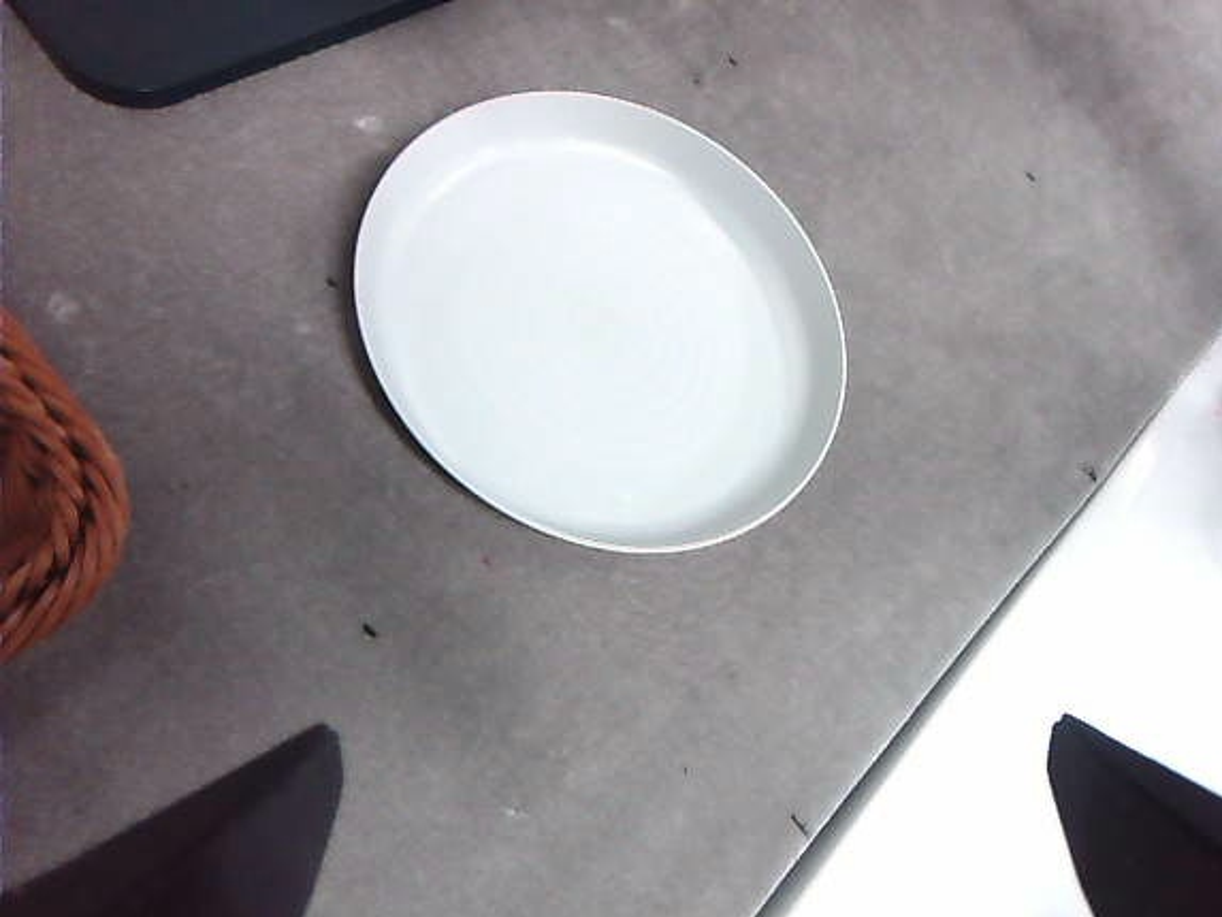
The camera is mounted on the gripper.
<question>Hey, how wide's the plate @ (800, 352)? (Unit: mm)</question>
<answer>About 189 mm across.</answer>
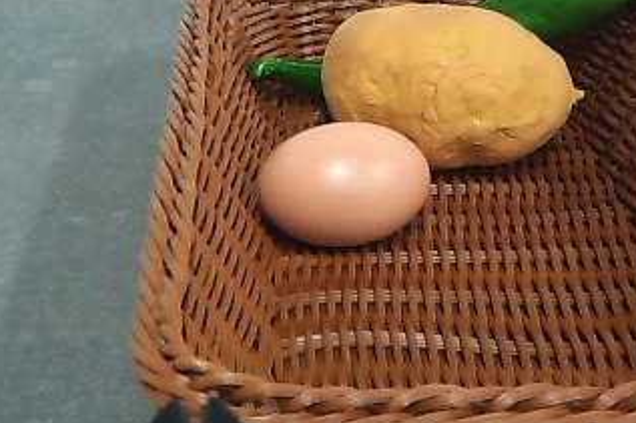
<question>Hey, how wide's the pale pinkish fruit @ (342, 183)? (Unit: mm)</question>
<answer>About 43 mm across.</answer>
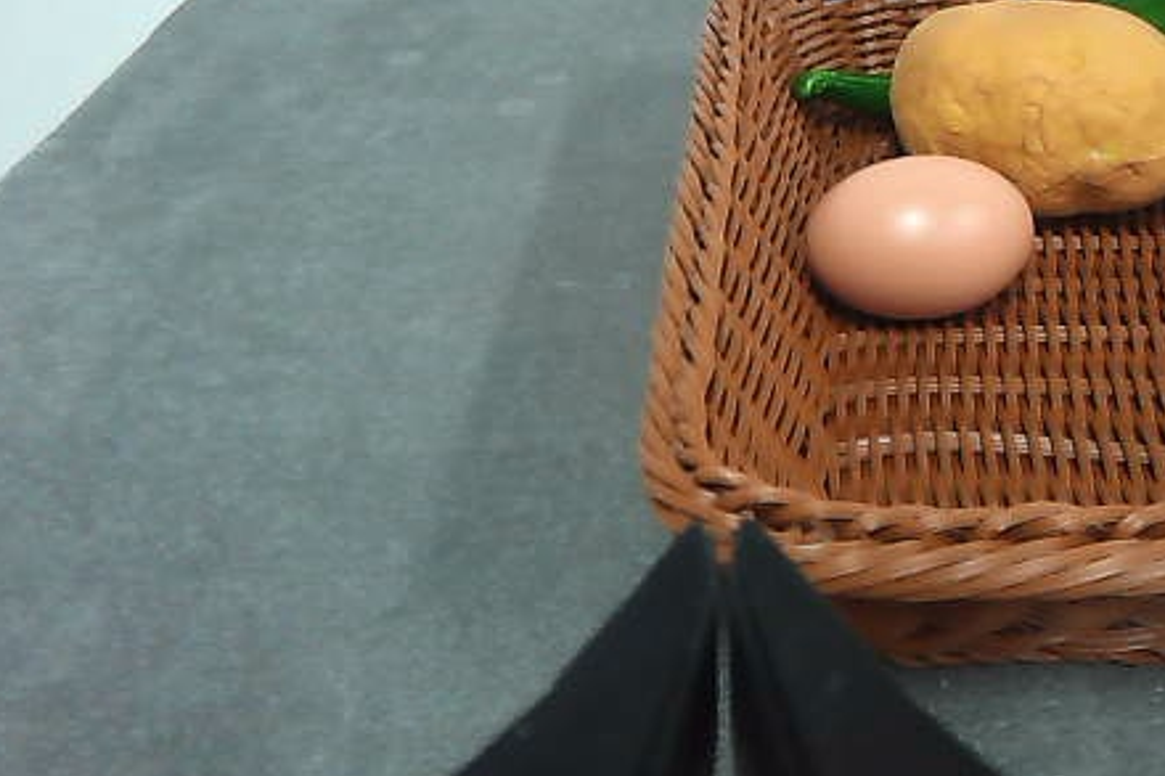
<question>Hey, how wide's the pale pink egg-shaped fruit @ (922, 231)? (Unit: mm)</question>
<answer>About 42 mm across.</answer>
